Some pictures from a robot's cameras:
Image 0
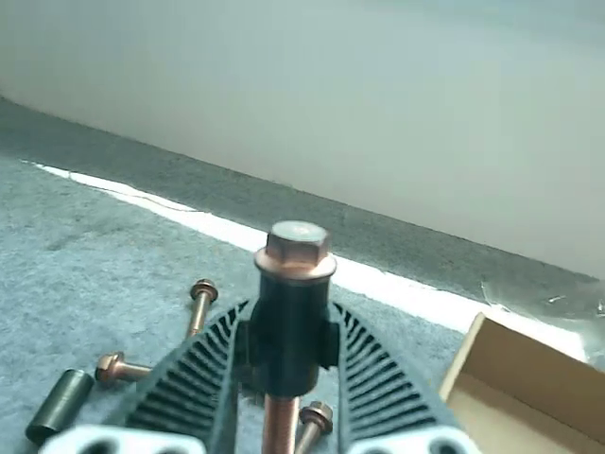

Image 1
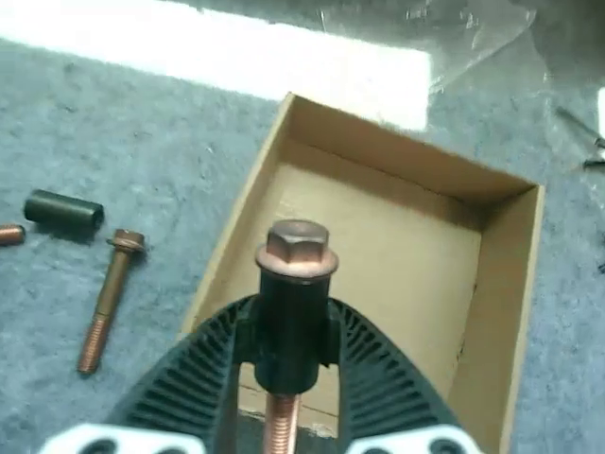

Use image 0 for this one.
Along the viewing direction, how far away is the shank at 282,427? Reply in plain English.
12.4 cm or so.

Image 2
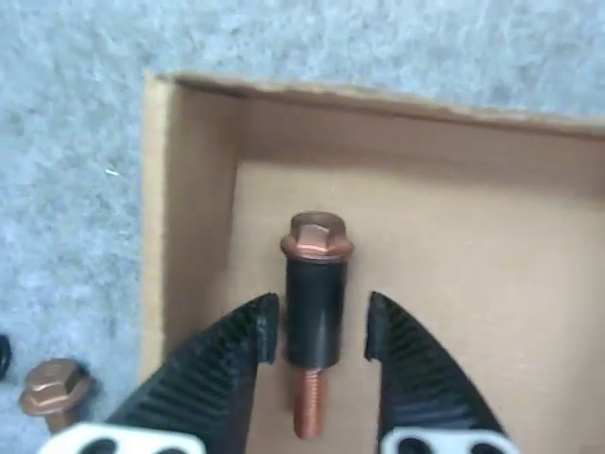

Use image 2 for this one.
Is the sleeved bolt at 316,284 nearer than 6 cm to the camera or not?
No.

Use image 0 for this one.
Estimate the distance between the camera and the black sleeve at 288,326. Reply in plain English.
About 10.8 cm from the camera.

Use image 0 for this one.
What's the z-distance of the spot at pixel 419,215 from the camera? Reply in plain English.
Approximately 47.6 cm.

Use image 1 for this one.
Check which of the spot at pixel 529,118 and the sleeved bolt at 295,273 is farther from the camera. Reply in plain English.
The spot at pixel 529,118 is the farther one.

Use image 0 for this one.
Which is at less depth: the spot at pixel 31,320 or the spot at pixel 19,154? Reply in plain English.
That's the spot at pixel 31,320.

